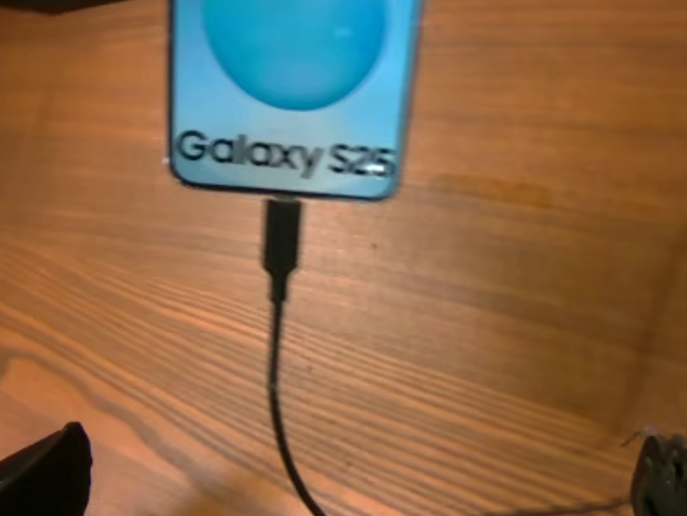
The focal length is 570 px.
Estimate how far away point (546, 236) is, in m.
0.369
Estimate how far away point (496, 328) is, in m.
0.369
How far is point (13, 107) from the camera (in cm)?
65.1
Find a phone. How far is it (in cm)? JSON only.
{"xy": [292, 40], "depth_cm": 15.8}
